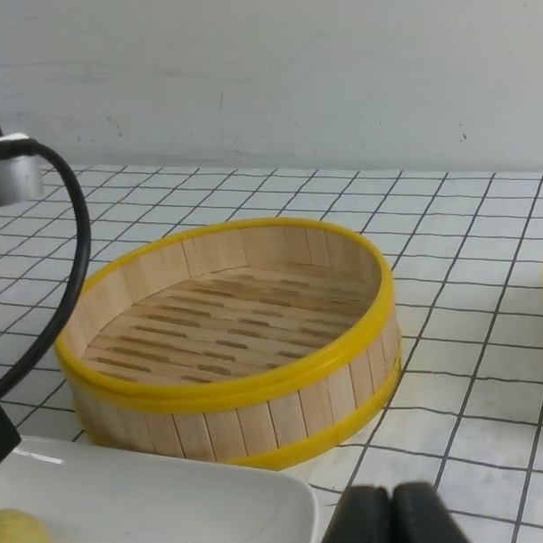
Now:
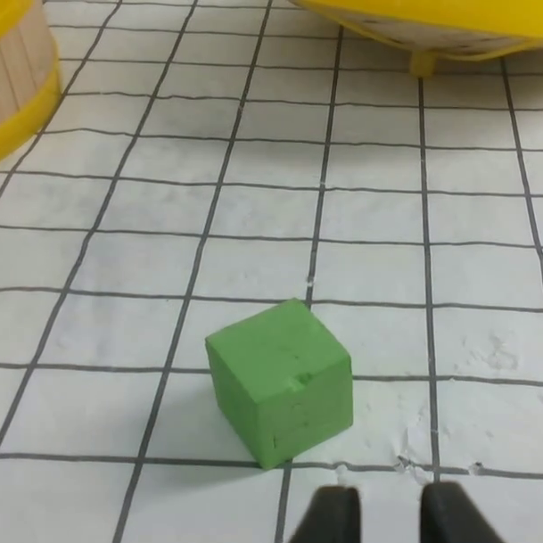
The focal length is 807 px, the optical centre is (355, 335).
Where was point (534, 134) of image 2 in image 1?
out of view
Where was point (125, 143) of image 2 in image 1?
[451, 423]
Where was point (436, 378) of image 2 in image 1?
out of view
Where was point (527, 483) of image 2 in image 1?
out of view
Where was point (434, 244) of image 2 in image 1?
out of view
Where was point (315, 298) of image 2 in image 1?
out of view
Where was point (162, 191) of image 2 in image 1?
[482, 473]
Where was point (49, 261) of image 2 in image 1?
hidden
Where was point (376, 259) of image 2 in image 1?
out of view
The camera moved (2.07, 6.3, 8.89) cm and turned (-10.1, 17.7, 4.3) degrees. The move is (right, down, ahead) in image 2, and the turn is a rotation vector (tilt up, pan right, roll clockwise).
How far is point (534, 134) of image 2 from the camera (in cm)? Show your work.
Same point in image 1: out of view, so can't triangulate
Depth by eye ≈ 42.0 cm
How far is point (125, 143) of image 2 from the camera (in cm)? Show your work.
Same point in image 1: (451, 423)
Lens distortion: small
Without the rotation = (451, 423) rotated by (10.1, -17.7, -4.3) degrees = (200, 281)
Disparity in y = 281 − 143 = 138 px
Pixels from centre = 281 − 335 = -54 px
Depth = (focal length × move down − pixels from centre × move ahead) / disparity = (807 × 6.3 − (-54) × 8.89) / 138 = (5084.1 − (-480.06)) / 138 = 5564.16 / 138 = 40.3 cm
